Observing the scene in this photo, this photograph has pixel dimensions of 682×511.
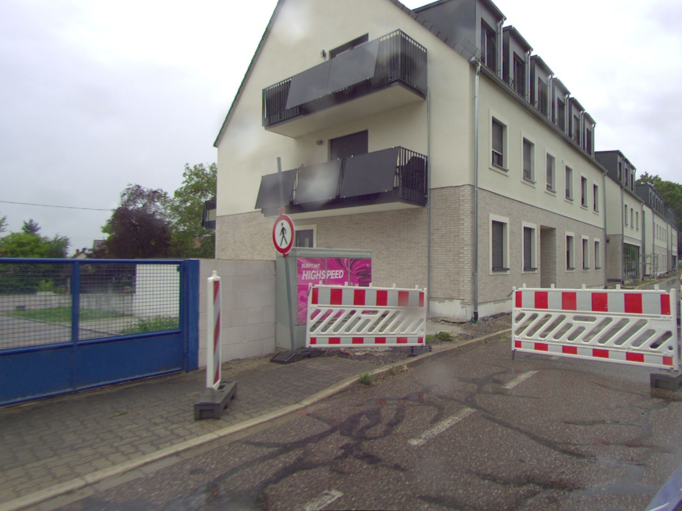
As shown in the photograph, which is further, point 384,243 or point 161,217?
point 161,217

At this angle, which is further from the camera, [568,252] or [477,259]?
[568,252]

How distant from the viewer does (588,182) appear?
19.9 m

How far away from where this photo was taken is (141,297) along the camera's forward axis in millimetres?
5601

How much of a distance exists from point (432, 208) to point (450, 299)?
2.39m

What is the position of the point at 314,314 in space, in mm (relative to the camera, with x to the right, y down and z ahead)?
(-425, 918, 6925)

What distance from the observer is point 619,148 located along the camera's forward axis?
2758 centimetres

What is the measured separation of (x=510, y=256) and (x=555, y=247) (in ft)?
16.3

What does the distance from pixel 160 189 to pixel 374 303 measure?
132 ft

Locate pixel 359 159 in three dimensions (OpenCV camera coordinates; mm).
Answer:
(486, -2455, 11267)

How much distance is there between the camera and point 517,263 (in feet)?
42.2

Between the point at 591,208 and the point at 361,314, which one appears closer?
the point at 361,314

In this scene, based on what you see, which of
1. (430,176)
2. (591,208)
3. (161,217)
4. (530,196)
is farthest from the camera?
(161,217)

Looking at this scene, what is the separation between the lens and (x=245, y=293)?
667 centimetres

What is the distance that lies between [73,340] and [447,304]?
920cm

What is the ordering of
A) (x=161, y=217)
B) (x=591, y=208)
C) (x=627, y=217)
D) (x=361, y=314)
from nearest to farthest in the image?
(x=361, y=314) < (x=591, y=208) < (x=627, y=217) < (x=161, y=217)

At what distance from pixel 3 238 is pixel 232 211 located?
31494mm

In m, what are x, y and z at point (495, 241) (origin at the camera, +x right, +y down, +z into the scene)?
(4.45, -0.40, 12.02)

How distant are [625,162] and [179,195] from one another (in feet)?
122

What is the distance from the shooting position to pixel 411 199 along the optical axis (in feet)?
36.1

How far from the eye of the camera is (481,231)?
11.0 m

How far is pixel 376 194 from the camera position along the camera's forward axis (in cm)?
1101

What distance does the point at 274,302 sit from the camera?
23.2 feet
